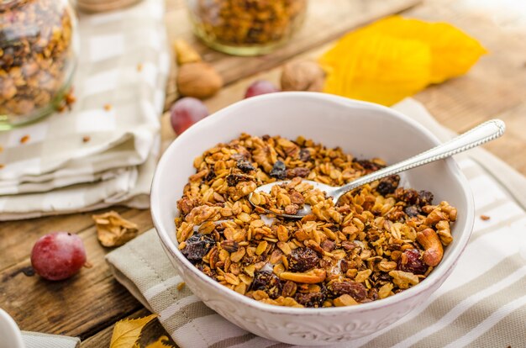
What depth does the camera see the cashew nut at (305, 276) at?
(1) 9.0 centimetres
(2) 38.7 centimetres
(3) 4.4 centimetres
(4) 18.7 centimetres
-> (2) 38.7 centimetres
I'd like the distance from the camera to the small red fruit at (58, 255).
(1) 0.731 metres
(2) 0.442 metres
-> (2) 0.442 metres
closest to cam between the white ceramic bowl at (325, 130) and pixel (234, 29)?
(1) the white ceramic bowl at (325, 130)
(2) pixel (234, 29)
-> (1) the white ceramic bowl at (325, 130)
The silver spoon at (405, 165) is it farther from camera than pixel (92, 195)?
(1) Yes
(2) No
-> (2) No
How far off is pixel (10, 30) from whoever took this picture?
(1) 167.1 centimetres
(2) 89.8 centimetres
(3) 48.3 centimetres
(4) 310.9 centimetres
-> (3) 48.3 centimetres
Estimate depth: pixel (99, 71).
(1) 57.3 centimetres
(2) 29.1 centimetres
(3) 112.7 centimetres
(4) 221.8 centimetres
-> (1) 57.3 centimetres
